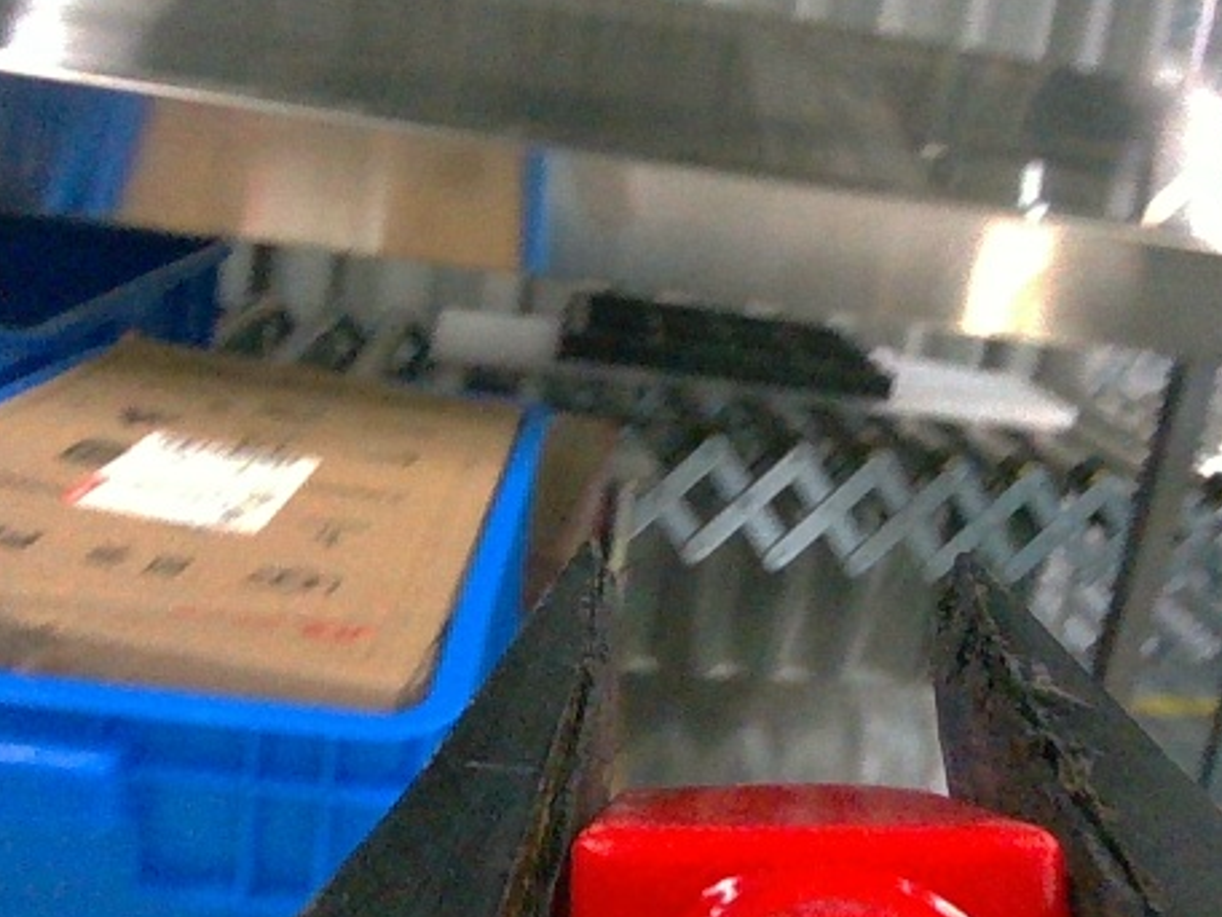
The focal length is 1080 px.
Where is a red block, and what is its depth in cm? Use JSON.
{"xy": [754, 867], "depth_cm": 6.8}
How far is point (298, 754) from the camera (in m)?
0.369
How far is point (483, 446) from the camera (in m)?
0.689
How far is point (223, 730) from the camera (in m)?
0.365
